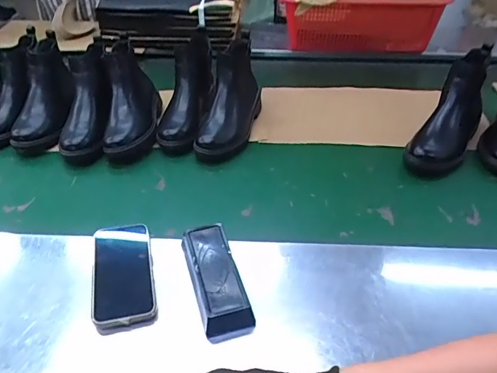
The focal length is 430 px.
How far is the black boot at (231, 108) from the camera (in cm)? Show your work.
Edges: (249, 40), (217, 162)
Real size: about 25.3 cm
Apparent size = sqrt((249 - 217)^2 + (162 - 40)^2) = 126 px
Distance from the camera = focal length * real size / apparent size = 430 * 25.3 / 126 = 86.3 cm
